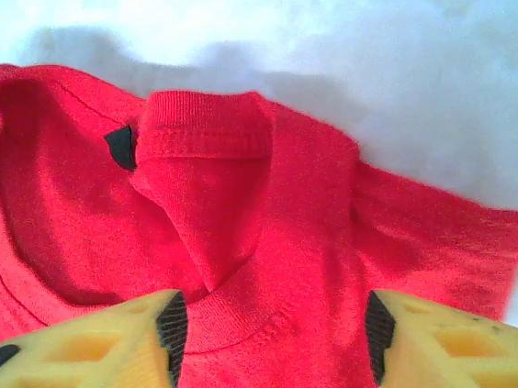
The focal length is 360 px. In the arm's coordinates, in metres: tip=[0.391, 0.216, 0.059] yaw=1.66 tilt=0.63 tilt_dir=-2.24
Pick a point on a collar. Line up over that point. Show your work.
Collar: at (206, 137)
Where the gripper would land: (315, 277)
Offset right in the image ≈ -0.037 m
Offset up in the image ≈ 0.045 m
Image right, in the arm's axes = (cos(yaw), sin(yaw)) = (cos(1.66), sin(1.66)) = (-0.089, 0.996)
Image up, in the arm's axes = (-sin(yaw), cos(yaw)) = (-0.996, -0.089)
Move = offset right × image right + offset up × image up = -0.037 × (-0.089, 0.996) + 0.045 × (-0.996, -0.089) = (-0.042, -0.041) m
Target = tip + move = (0.391, 0.216) + (-0.042, -0.041) = (0.349, 0.175) m
Length of the move = √((-0.042)² + (-0.041)²) = 0.059 m
Lined up to begin with (within 0.02 m)? 0.059 ≥ 0.02, so no
